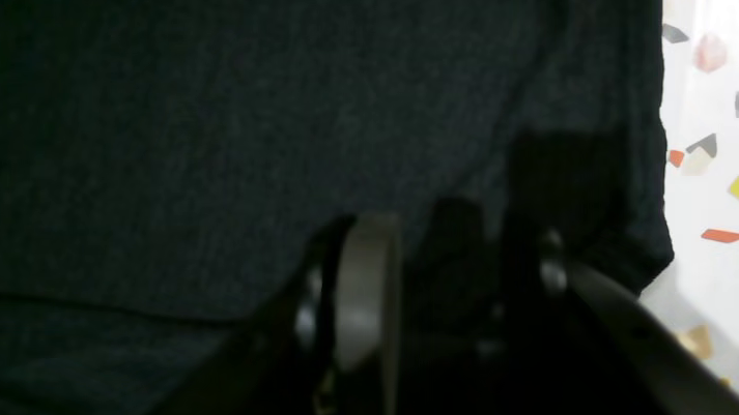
### Tell me whether the spot at pixel (x=494, y=359) is closer to the camera than the spot at pixel (x=264, y=356).
a) No
b) Yes
a

### What's the camera's distance to the T-shirt located at (x=142, y=102)?
a) 3.5 inches
b) 8.4 inches
c) 13.0 inches
d) 5.4 inches
b

### How far off is the spot at pixel (x=45, y=274) from whoever took this picture?
a) 12.7 inches
b) 3.4 inches
c) 5.2 inches
d) 8.2 inches
d

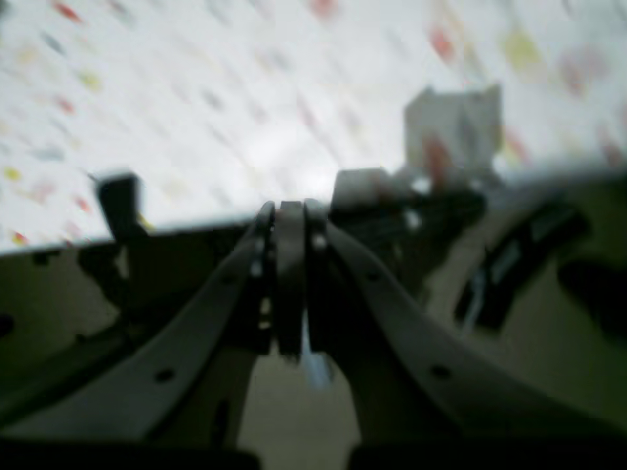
### Tell me whether the speckled tabletop located at (x=243, y=97) is closer to the camera than the spot at pixel (x=205, y=380).
a) Yes
b) No
b

### What's the camera's distance to the spot at pixel (x=123, y=73)?
a) 5.2 inches
b) 7.6 inches
c) 11.3 inches
b

### How far off is the spot at pixel (x=111, y=72) from whoever took this picture?
a) 7.7 inches
b) 13.5 inches
a

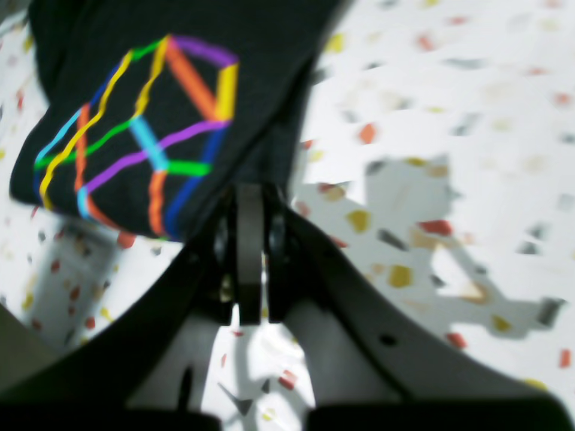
### Tell me whether the T-shirt located at (x=268, y=66) is closer to the camera than the spot at pixel (x=78, y=30).
a) No
b) Yes
b

### What's the camera's distance to the spot at pixel (x=564, y=301)?
a) 6.5 inches
b) 3.6 inches
c) 2.0 inches
d) 1.1 inches
a

### How far off is the spot at pixel (x=64, y=239) from whoever took this picture?
a) 4.1 inches
b) 9.1 inches
c) 20.0 inches
d) 43.9 inches
b

